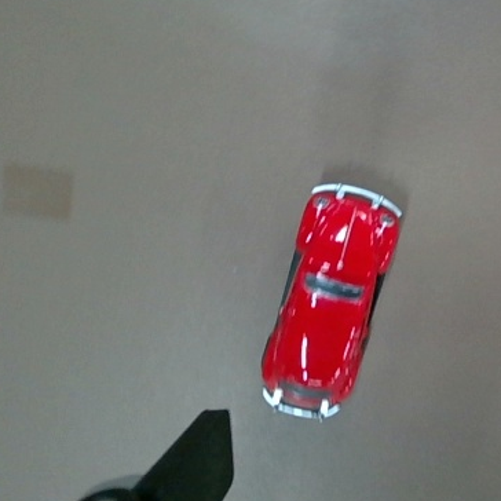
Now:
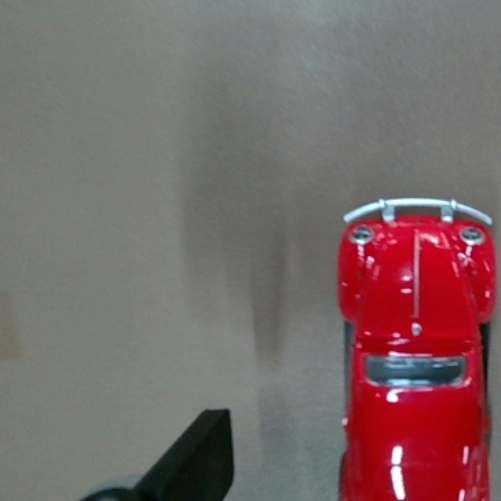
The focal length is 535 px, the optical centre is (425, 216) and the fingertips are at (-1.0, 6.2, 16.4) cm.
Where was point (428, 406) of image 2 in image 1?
[333, 311]
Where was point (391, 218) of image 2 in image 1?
[341, 197]
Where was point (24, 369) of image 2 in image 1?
[68, 228]
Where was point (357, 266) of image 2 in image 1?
[313, 220]
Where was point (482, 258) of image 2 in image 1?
[389, 235]
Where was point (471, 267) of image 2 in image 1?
[380, 239]
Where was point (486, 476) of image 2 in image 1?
[357, 365]
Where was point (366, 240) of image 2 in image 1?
[323, 206]
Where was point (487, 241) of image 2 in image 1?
[395, 226]
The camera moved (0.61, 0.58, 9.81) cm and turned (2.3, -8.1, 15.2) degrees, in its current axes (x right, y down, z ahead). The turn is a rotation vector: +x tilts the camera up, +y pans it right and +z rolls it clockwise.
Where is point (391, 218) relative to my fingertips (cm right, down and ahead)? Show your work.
Same point in image 1: (341, 197)
Lens distortion: small
Corrected for the turn = (341, 197) rotated by (-2.3, 8.1, -15.2) degrees = (417, 231)
Shift in x = 417 - 391 = 26 px
Pixels from centre = 417 - 425 = -8 px
Depth = (focal length * move right - pixels from centre * move ahead) / shift = (535 * 0.61 - (-8) * 9.81) / 26 = (326.35 - (-78.48)) / 26 = 404.83 / 26 = 15.6 cm
Right of the camera = (x - centre x) * depth / focal length = (391 - 425) * 15.6 / 535 = -1.0 cm
Down from the camera = (y - centre y) * depth / focal length = (218 - 216) * 15.6 / 535 = 0.1 cm
From the fingertips = (right, down, depth) - fingertips = (-1.0, 0.1, 15.6) - (-1.0, 6.2, 16.4) = (0.0, -6.1, -0.8) cm
If I closed now, would that point be between the fingertips? no
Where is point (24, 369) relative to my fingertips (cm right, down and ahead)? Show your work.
Same point in image 1: (68, 228)
Lens distortion: small
Corrected for the turn = (68, 228) rotated by (-2.3, 8.1, -15.2) degrees = (183, 325)
Shift in x = 183 - 24 = 159 px
Pixels from centre = 183 - 425 = -242 px
Depth = (focal length * move right - pixels from centre * move ahead) / shift = (535 * 0.61 - (-242) * 9.81) / 159 = (326.35 - (-2374.02)) / 159 = 2700.37 / 159 = 17.0 cm
Right of the camera: about -12.9 cm
Down from the camera: about 4.9 cm
From the fingertips = (right, down, depth) - fingertips = (-12.9, 4.9, 17.0) - (-1.0, 6.2, 16.4) = (-11.9, -1.3, 0.6) cm
If I closed now, would that point be between the fingertips? no
